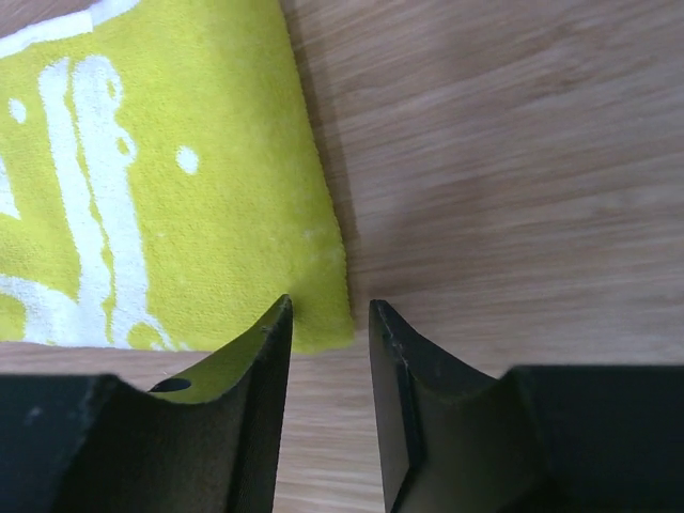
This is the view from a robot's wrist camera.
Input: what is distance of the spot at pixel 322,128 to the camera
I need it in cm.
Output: about 14 cm
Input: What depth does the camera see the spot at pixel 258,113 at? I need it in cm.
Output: about 13 cm
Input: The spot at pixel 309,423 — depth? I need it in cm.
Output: about 19 cm
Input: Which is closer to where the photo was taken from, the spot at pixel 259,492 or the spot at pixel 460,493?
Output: the spot at pixel 460,493
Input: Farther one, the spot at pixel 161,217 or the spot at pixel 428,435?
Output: the spot at pixel 161,217
